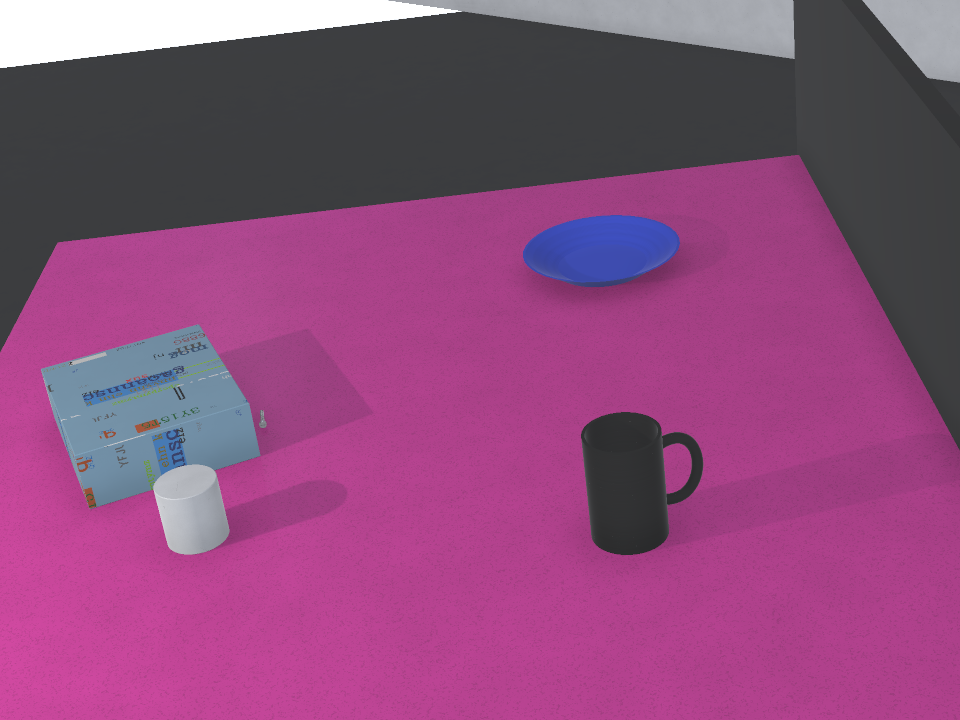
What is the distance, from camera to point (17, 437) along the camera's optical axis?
5.496ft

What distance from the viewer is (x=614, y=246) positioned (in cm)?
190.6

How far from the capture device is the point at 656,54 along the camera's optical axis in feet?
17.222

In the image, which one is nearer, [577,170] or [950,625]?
[950,625]

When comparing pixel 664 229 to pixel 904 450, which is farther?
pixel 664 229

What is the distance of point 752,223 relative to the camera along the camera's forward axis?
6.321 feet

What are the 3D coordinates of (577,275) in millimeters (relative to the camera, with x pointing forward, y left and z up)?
(1848, -113, 98)

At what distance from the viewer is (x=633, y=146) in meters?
4.553

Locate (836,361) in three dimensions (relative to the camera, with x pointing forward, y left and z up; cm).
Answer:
(161.1, -36.0, -0.2)

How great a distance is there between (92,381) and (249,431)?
0.189 metres

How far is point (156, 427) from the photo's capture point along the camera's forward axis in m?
1.531

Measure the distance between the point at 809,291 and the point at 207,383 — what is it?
0.661 meters

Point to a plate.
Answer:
[601,250]

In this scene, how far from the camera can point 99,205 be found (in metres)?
4.644

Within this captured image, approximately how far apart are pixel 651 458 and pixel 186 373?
53.5cm

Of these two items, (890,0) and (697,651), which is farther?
(890,0)

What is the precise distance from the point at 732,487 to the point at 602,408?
0.195 meters

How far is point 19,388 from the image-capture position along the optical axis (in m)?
1.774

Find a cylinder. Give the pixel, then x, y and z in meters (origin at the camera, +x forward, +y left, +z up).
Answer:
(191, 509), at (1.421, 0.257, -0.133)
